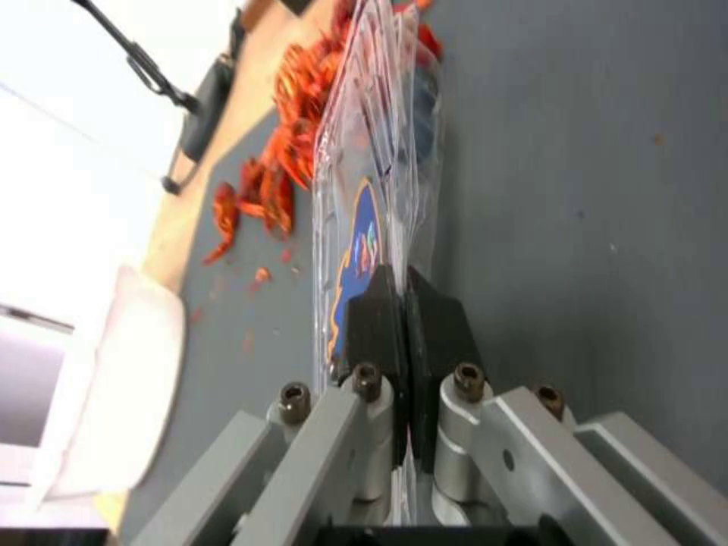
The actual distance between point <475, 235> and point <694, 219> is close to 8 cm.
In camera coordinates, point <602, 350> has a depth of 13 cm.
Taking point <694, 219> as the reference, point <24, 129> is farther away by 85 cm.
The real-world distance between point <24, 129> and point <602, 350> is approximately 134 cm.
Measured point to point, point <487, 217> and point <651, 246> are 7 cm apart.
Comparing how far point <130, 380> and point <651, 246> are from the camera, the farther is point <130, 380>.
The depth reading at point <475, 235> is 18 cm.
